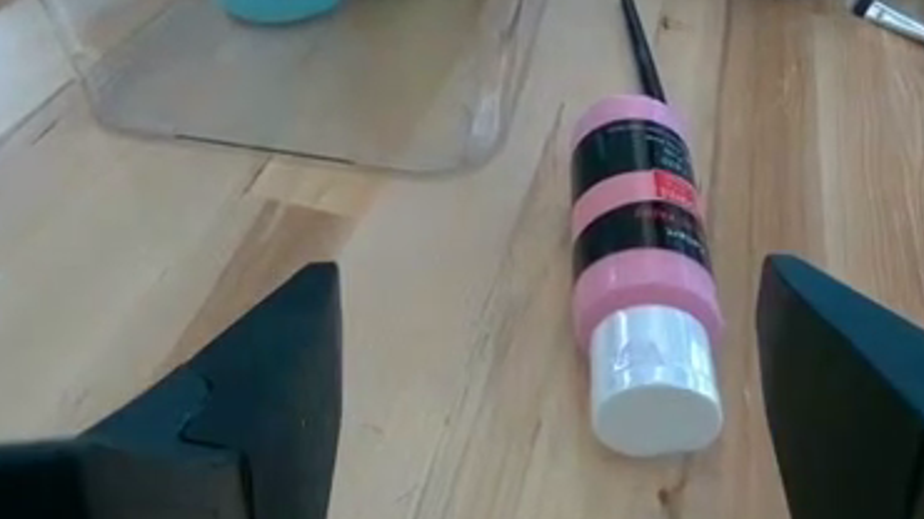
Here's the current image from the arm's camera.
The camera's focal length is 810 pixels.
How far should the jaws open to grab the pink bottle @ (648, 323)? In meters, please. Tell me briefly.
Roughly 0.032 metres.
Distance of the pink bottle @ (648, 323) from the lens? In meters, please. Tell me briefly.
Looks like 0.176 metres.
